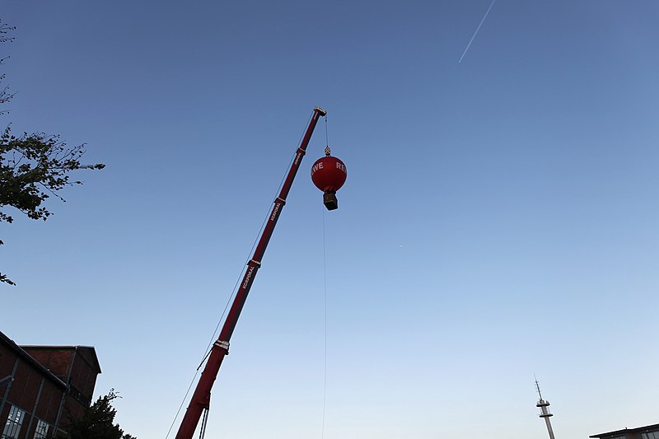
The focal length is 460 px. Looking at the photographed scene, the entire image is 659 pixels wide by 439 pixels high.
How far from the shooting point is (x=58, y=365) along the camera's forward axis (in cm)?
4266

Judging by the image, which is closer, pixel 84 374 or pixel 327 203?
pixel 327 203

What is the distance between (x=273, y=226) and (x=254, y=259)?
2.07 metres

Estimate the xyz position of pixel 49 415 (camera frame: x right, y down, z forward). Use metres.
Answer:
(-23.35, 16.37, 38.75)

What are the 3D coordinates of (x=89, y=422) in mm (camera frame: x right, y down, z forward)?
(-17298, 14598, 33438)

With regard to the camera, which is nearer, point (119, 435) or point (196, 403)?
point (196, 403)

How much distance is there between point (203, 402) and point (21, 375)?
970 inches

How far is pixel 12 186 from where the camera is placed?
40.5 ft

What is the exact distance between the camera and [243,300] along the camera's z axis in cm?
2047

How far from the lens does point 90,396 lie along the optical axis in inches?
1903

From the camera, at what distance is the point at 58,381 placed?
131ft

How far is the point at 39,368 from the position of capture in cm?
3634

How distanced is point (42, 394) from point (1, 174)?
3298cm

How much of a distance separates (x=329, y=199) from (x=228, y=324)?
6.77 metres

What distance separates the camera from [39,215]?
1320 centimetres

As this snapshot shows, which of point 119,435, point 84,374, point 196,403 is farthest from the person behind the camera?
point 84,374

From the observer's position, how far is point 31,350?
4256cm

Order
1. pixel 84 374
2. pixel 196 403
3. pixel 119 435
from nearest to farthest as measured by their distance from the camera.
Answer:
pixel 196 403 → pixel 119 435 → pixel 84 374

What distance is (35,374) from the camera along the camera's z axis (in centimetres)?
3641

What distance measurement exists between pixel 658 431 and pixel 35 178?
57.8 m

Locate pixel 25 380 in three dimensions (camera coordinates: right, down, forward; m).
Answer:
(-22.75, 12.04, 34.78)

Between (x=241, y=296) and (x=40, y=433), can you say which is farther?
(x=40, y=433)

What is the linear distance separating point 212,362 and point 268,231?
669cm
